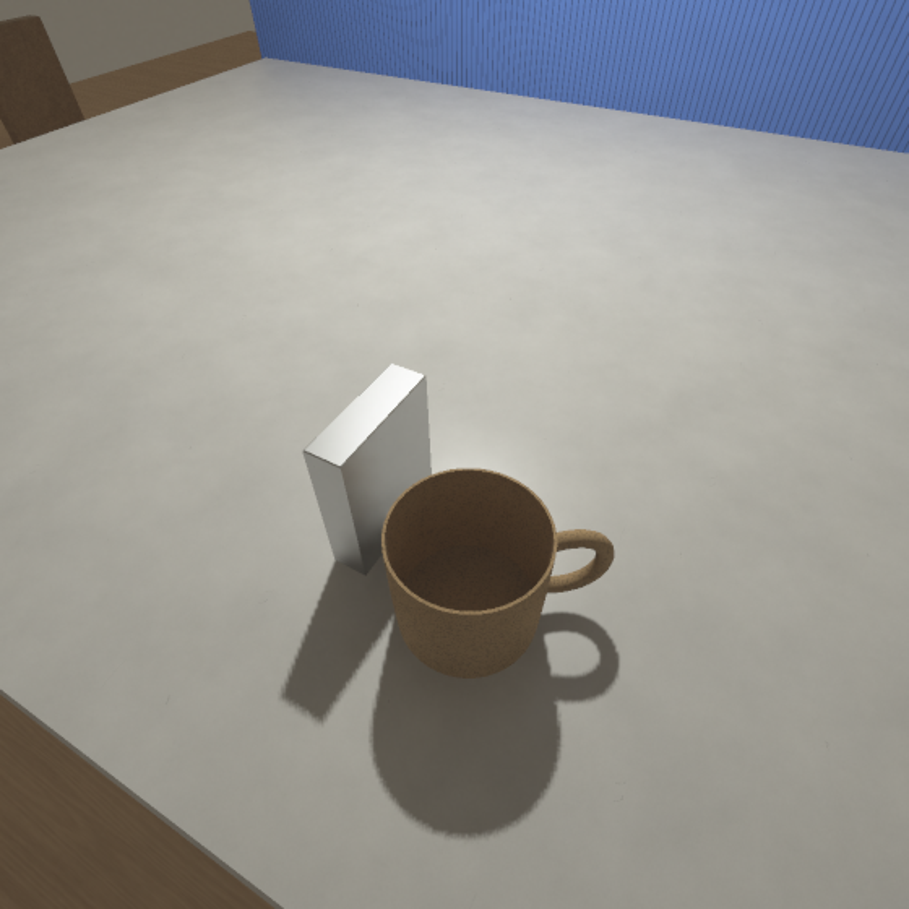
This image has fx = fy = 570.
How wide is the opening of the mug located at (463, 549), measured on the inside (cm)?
8.5 centimetres

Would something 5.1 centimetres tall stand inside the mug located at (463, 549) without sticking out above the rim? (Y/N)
Y

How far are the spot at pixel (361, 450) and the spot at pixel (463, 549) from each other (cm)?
10.9 centimetres

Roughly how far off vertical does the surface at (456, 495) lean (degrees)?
0°

